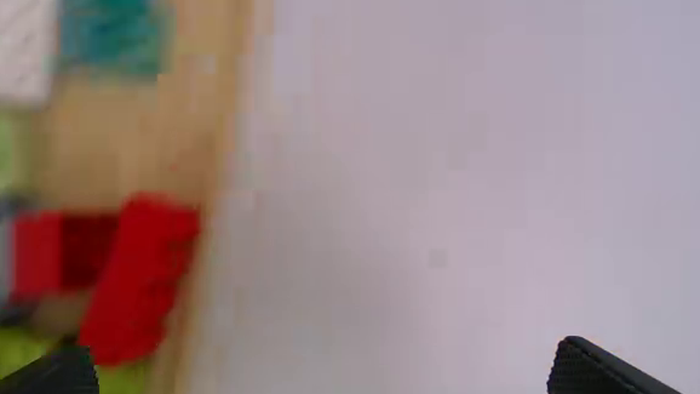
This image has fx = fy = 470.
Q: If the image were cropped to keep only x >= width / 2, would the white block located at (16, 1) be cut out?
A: Yes.
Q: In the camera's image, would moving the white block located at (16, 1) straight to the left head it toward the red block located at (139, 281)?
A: No.
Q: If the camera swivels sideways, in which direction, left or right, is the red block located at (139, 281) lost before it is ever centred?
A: Right.
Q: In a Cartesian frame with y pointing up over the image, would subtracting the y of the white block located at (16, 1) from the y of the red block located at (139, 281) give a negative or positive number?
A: Negative.
